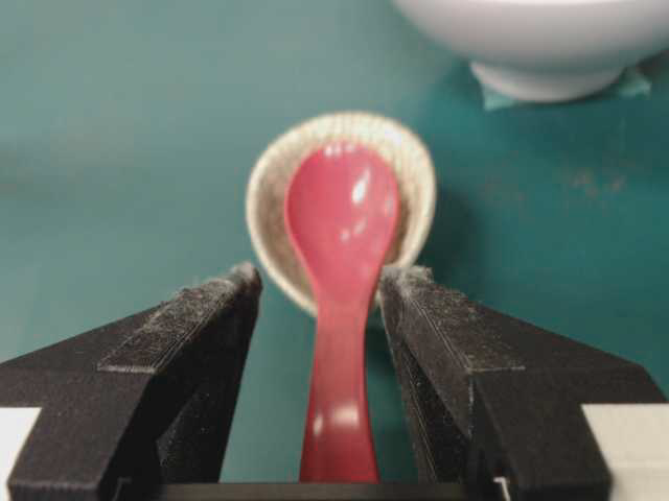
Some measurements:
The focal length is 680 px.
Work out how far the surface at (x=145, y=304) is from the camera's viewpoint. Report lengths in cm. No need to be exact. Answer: 24 cm
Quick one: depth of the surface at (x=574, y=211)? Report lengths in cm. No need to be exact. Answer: 24 cm
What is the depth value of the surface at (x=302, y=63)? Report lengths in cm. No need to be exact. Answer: 33 cm
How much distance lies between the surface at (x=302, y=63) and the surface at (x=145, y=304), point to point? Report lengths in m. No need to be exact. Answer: 0.15 m
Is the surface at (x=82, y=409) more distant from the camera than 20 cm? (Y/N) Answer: N
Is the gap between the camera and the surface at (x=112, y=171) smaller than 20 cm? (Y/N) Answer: N
